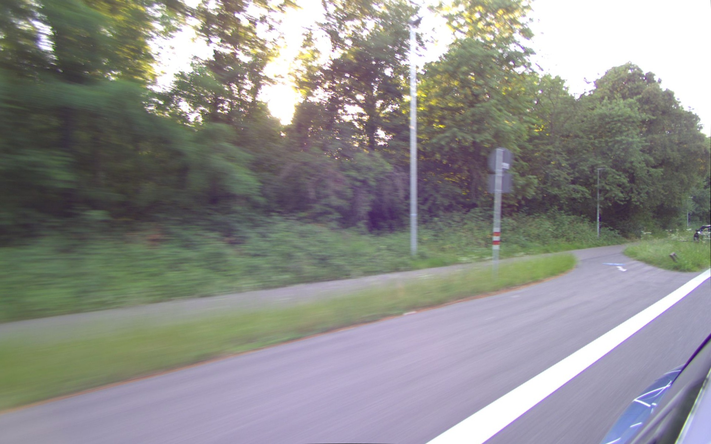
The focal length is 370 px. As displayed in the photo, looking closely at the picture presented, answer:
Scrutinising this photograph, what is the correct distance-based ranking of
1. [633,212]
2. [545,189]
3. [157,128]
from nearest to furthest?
[157,128] < [545,189] < [633,212]

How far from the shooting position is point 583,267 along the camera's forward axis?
12.2 m

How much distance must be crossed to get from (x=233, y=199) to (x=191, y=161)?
242cm

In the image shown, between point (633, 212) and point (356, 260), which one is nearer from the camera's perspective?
point (356, 260)

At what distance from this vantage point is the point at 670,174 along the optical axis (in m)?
30.1

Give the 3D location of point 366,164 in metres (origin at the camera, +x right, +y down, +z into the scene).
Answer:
(0.62, -2.14, 15.18)

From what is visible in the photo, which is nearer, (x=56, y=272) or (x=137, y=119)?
(x=56, y=272)

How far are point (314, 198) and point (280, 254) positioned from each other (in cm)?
640

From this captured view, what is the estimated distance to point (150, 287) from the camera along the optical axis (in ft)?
24.9

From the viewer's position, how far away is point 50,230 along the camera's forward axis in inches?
362

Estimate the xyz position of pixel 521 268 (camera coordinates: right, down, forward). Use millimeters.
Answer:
(4363, 1243, 9401)

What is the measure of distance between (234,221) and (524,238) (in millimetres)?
14504

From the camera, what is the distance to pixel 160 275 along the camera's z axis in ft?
25.8

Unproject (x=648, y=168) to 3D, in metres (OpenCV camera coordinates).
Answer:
(22.14, -3.55, 27.30)

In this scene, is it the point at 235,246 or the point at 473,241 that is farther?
the point at 473,241

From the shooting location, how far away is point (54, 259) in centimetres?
752

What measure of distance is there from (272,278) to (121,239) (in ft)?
14.0

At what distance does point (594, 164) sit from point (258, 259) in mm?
27934

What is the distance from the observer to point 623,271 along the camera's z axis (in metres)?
11.3

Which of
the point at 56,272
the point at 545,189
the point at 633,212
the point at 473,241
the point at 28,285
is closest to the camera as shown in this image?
the point at 28,285

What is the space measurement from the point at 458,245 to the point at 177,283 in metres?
11.7

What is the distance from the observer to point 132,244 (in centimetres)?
949

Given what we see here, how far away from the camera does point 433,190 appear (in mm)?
19397
